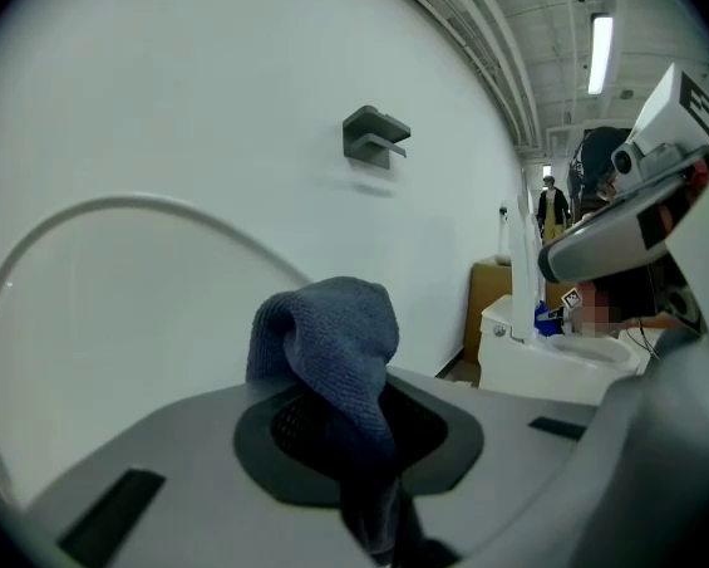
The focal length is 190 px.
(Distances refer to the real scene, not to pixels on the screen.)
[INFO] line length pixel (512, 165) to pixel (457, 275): 259.0 centimetres.
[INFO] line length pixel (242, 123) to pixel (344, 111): 27.1 centimetres.
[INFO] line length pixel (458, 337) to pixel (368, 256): 91.0 centimetres.
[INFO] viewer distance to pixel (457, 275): 90.6 centimetres.
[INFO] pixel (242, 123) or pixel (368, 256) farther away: Pixel (368, 256).
